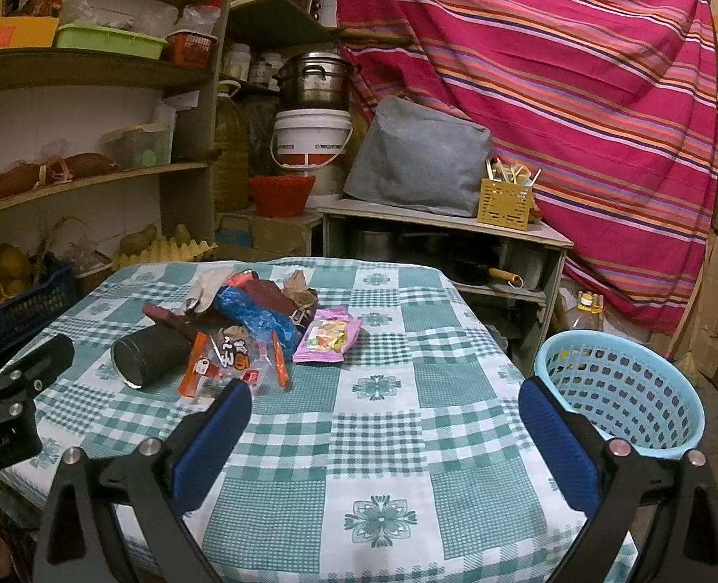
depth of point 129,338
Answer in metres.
0.279m from the camera.
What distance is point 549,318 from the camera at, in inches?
34.4in, roughly.
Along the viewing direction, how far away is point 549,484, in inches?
Looks like 7.4in.
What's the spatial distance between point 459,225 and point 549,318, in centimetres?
About 40.8cm apart.
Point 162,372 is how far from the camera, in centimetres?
Around 29.7cm.
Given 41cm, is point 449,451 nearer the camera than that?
yes
